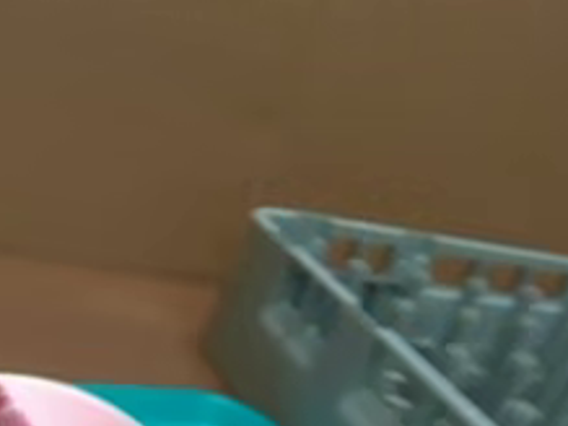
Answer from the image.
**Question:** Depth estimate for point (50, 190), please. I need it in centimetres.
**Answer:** 61.4 cm or so.

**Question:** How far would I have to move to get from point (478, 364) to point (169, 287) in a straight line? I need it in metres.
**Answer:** ~0.244 m

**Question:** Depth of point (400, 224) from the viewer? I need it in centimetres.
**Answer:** Somewhere near 77.4 cm.

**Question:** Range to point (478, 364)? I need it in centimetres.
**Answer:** That's 67.7 cm.

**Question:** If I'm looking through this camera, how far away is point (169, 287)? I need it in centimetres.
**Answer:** That's 66.5 cm.

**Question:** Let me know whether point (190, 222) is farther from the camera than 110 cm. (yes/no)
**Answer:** No

